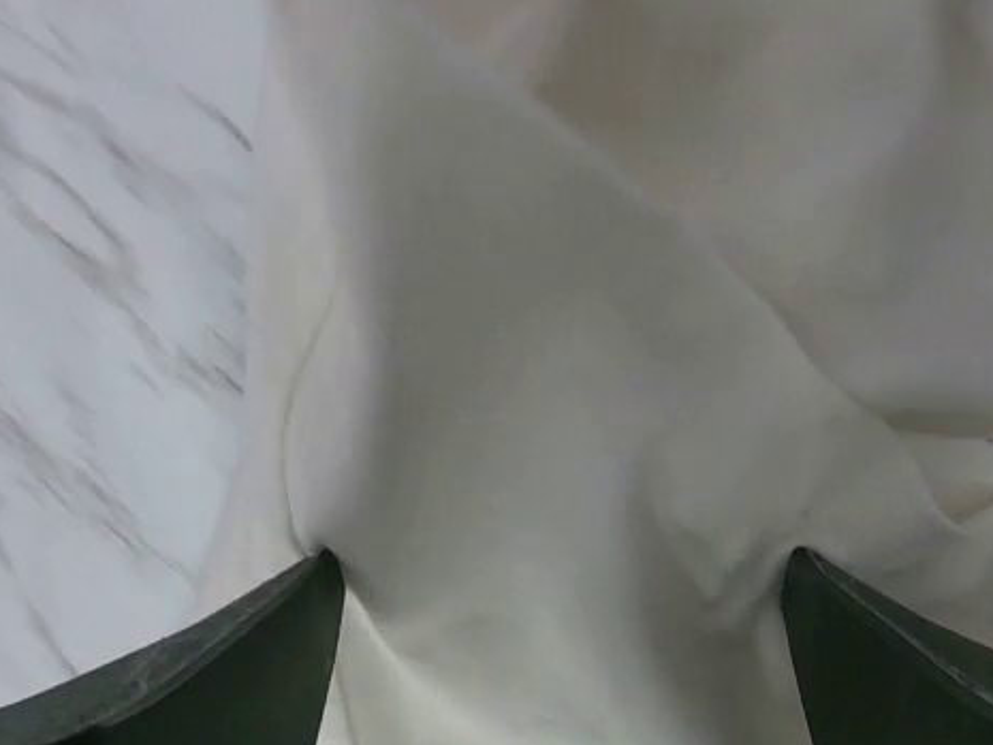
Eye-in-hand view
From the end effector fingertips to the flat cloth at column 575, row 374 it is 4 cm.
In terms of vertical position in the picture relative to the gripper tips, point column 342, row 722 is further down.
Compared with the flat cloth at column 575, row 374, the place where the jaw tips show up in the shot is lower.
